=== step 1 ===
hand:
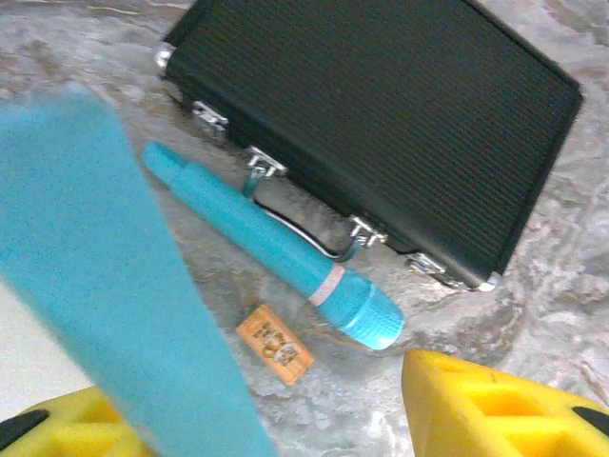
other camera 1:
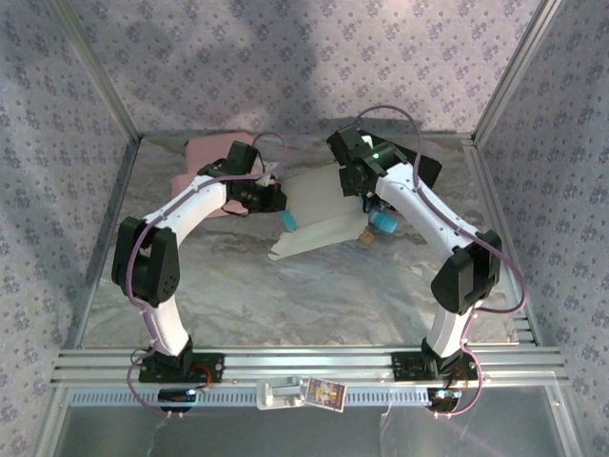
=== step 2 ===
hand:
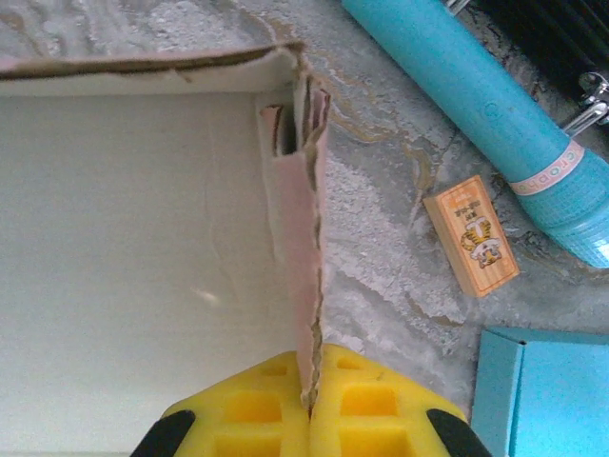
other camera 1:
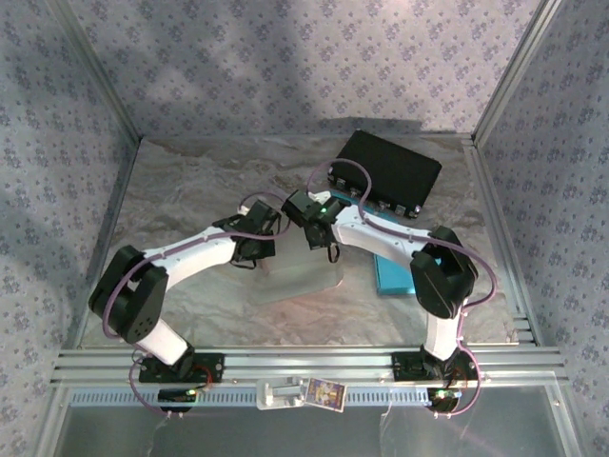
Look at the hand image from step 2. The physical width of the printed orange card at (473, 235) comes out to 3.2 centimetres.
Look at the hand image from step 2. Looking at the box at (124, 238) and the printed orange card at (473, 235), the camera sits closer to the box.
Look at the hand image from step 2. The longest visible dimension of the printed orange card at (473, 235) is 6.0 centimetres.
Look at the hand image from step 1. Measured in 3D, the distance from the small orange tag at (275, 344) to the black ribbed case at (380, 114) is 18.9 centimetres.
